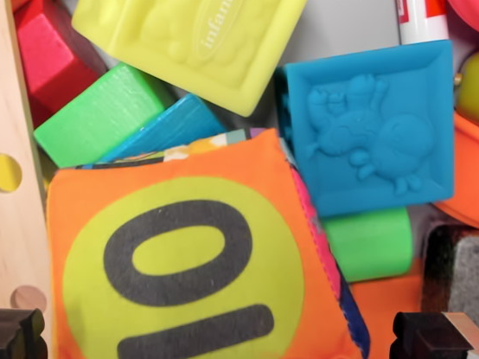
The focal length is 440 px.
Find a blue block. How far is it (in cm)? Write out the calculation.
Position in the image: (367, 125)
Edges: (361, 52), (383, 207)
Size in pixels = √((383 - 361)² + (207 - 52)²) = 157 px
True size ≈ 5.4 cm
Depth = focal length · true size / size in pixels = 440 · 5.4 / 157 = 15.1 cm
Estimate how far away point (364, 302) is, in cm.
20.7
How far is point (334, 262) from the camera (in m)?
0.124
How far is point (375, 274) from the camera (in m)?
0.190
